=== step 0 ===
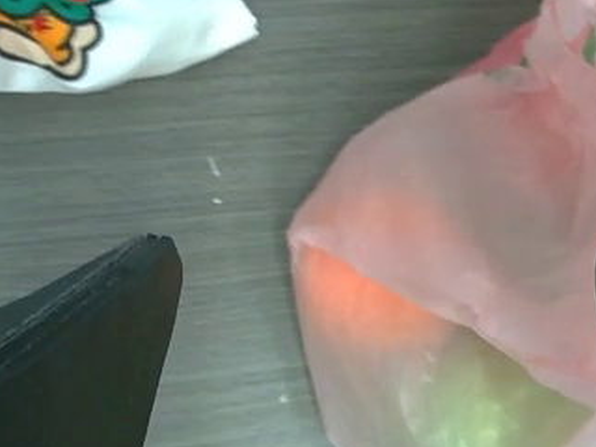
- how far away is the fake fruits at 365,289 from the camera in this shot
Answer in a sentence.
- It's roughly 30.0 centimetres from the lens.
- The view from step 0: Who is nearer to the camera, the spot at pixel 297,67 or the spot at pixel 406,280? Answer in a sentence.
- The closer one is the spot at pixel 406,280.
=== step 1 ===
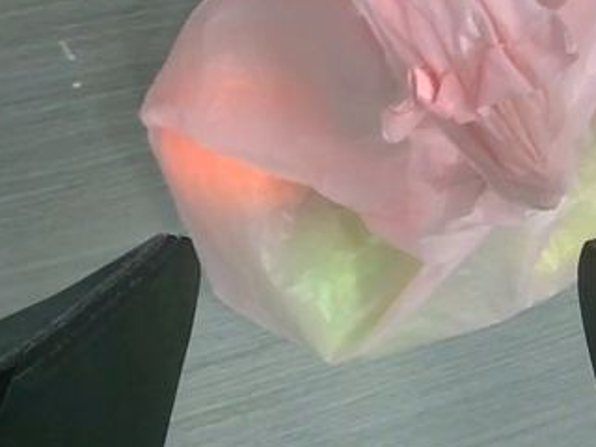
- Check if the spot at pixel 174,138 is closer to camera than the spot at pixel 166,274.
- no
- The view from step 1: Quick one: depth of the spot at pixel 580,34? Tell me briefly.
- Approximately 20.0 centimetres.
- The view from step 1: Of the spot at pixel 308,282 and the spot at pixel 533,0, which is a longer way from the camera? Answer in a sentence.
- I think the spot at pixel 308,282.
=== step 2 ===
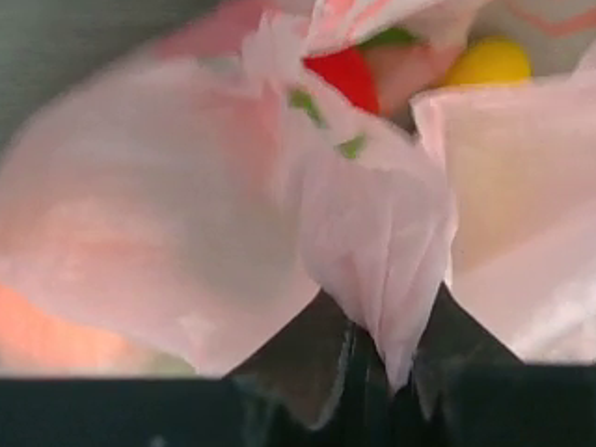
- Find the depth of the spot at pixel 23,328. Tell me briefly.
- Estimated at 29.4 centimetres.
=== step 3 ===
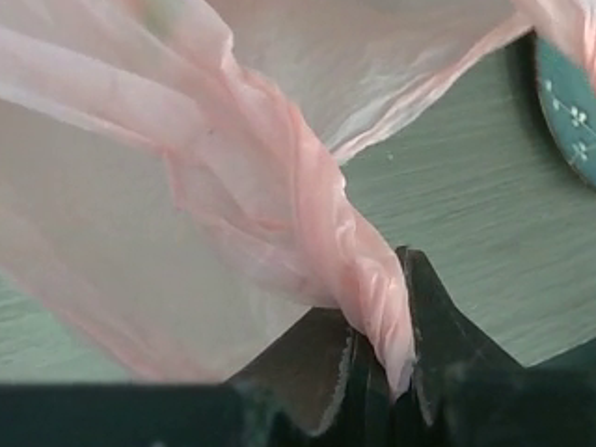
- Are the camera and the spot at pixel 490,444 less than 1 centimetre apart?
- no
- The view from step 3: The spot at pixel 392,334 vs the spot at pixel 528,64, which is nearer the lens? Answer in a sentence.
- The closer one is the spot at pixel 392,334.
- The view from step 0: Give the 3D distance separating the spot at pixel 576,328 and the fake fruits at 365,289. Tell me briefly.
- Straight line: 8.6 centimetres.
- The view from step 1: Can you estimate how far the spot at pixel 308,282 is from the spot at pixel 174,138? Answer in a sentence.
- They're about 8.5 centimetres apart.
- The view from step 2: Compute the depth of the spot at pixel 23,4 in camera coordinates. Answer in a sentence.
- It's about 31.3 centimetres away.
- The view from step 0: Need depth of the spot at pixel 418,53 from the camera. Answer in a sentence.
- I'd say 38.5 centimetres.
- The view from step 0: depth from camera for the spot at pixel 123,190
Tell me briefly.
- About 37.4 centimetres.
